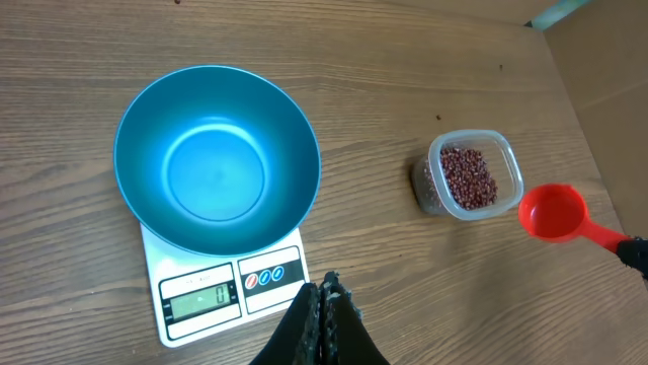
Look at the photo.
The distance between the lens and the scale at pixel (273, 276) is 0.346 m.
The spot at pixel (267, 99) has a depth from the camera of 0.319 m.
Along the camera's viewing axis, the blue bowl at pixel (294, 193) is 0.323 m out.
